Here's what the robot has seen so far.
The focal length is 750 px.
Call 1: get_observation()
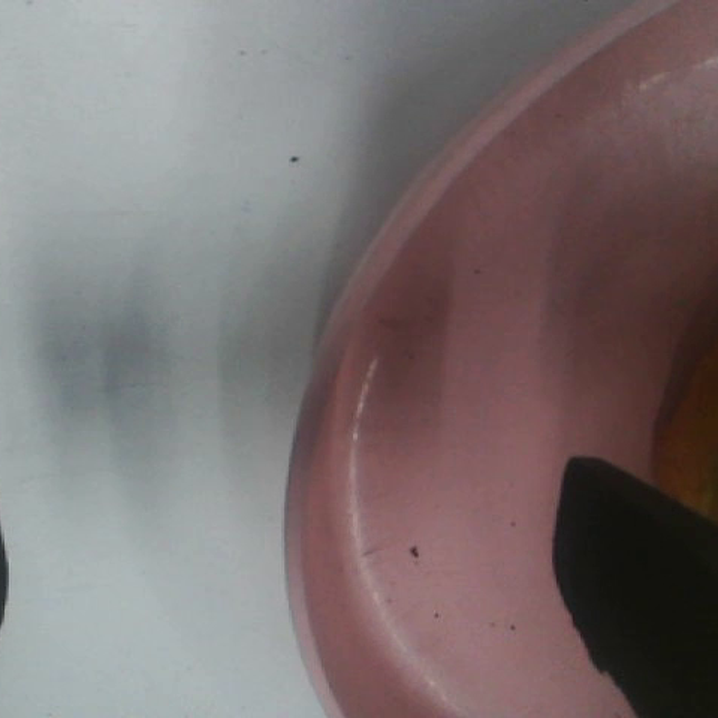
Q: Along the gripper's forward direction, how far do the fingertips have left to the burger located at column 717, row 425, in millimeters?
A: 34
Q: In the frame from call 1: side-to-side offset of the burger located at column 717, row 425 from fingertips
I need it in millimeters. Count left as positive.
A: -93
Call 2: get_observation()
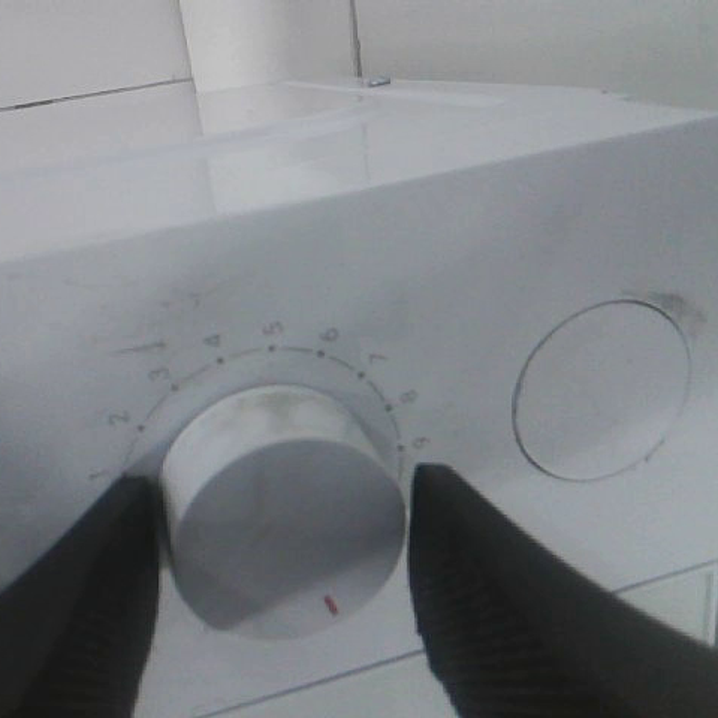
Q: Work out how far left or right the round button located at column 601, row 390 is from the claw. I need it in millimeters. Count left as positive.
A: -60
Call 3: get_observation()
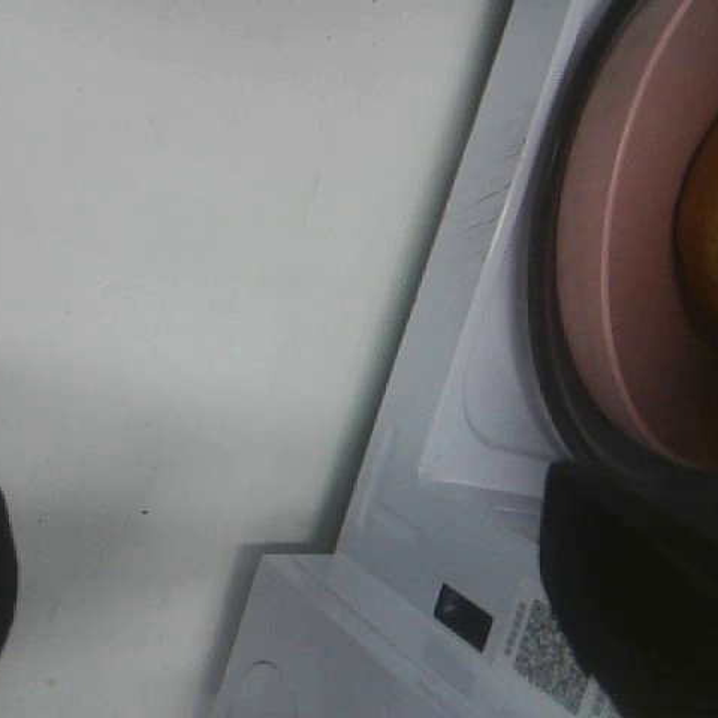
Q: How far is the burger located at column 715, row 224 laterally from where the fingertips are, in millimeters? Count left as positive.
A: -177
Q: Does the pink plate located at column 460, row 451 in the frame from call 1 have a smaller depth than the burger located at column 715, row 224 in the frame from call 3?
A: yes
